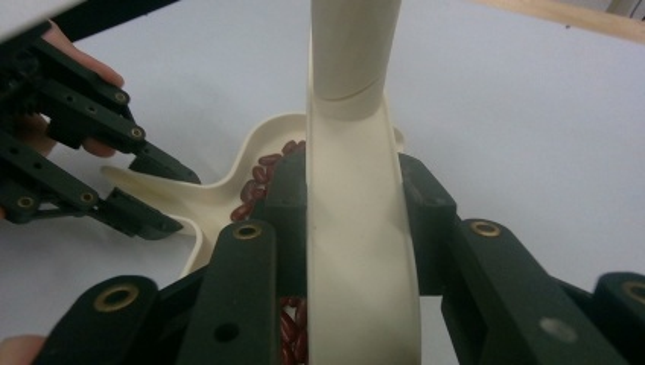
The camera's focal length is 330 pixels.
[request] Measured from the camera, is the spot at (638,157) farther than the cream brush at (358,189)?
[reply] Yes.
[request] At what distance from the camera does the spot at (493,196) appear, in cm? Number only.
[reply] 20.4
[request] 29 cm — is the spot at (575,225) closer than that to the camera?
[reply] Yes.
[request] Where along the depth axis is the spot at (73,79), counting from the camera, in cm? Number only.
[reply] 17.3
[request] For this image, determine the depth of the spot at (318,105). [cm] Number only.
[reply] 10.0
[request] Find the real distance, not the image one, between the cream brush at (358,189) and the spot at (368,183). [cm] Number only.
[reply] 0.3
